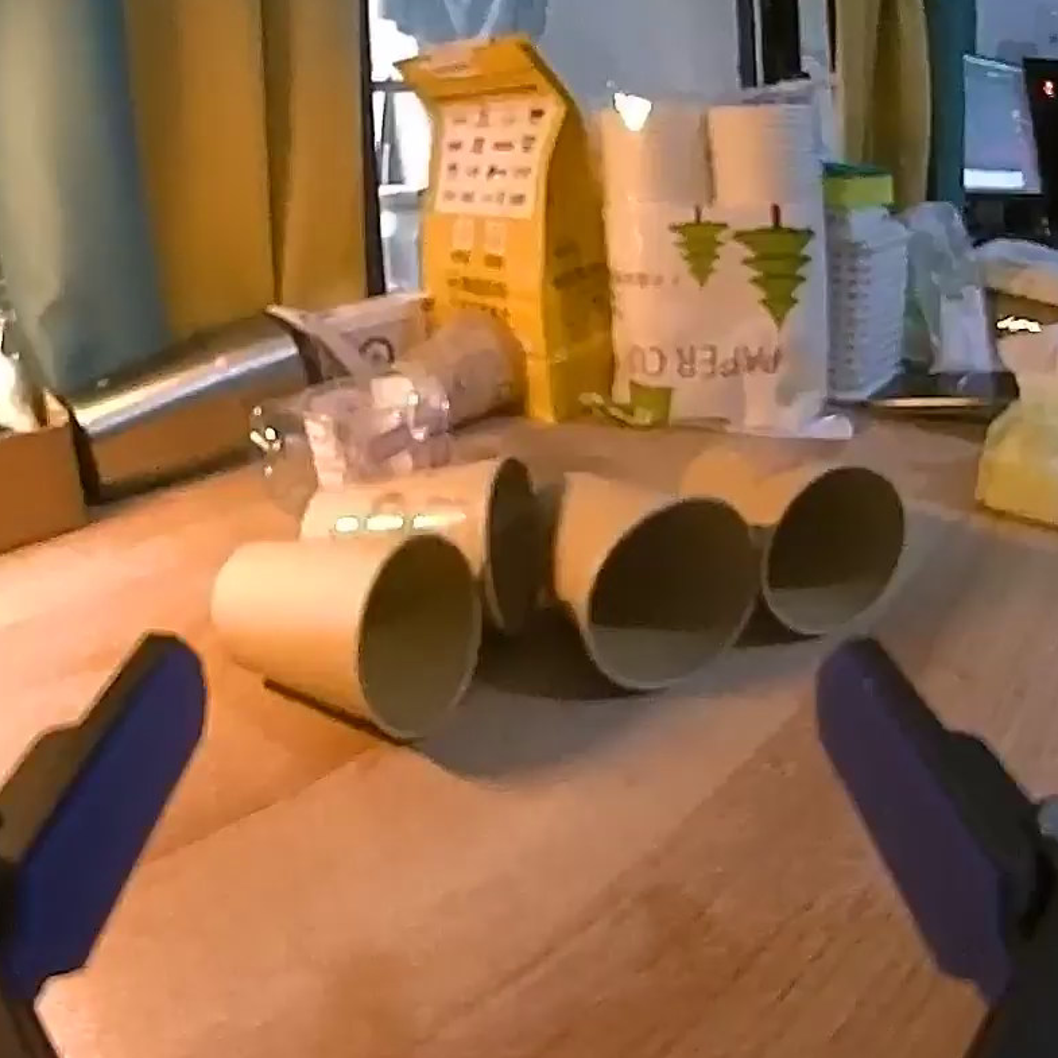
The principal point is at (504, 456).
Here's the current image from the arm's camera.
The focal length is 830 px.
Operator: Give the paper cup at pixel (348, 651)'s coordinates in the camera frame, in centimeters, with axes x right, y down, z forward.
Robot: (-4.6, 6.6, 23.7)
